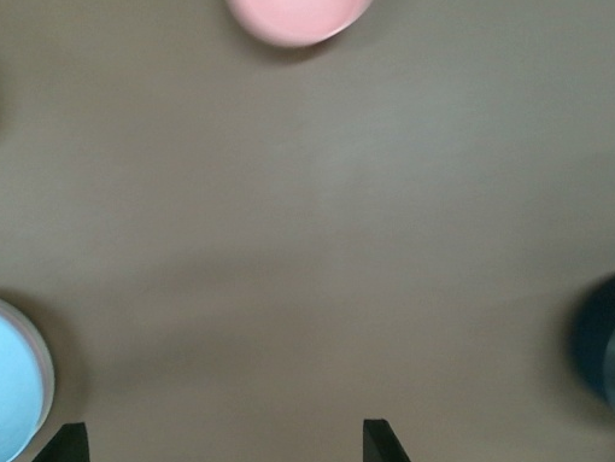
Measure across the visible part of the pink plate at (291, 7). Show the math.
Physical size ~ 13.1 cm
Opposite edges: (230, 7), (367, 7)
Size in pixels = 367 - 230 = 137 px
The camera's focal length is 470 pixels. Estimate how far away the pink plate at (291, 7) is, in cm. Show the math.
Distance from the camera = focal length * physical size / size in pixels = 470 * 13.1 / 137 = 44.9 cm
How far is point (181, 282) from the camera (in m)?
0.527
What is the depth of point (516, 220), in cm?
49.1
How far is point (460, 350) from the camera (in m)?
0.512
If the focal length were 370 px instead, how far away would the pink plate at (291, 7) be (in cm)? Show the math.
Distance from the camera = focal length * physical size / size in pixels = 370 * 13.1 / 137 = 35.4 cm
